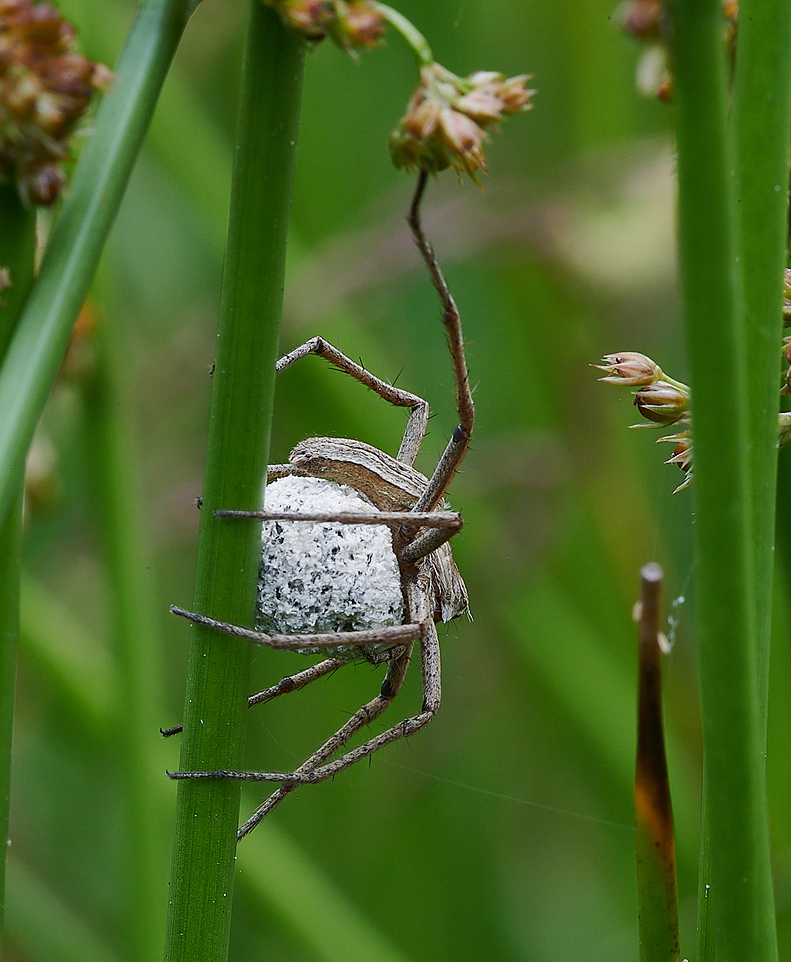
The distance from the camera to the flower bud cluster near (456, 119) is 0.081 metres.
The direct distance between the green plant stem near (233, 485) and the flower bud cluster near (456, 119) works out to 0.025 metres.
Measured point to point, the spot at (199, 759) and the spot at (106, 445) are 0.043 metres apart.
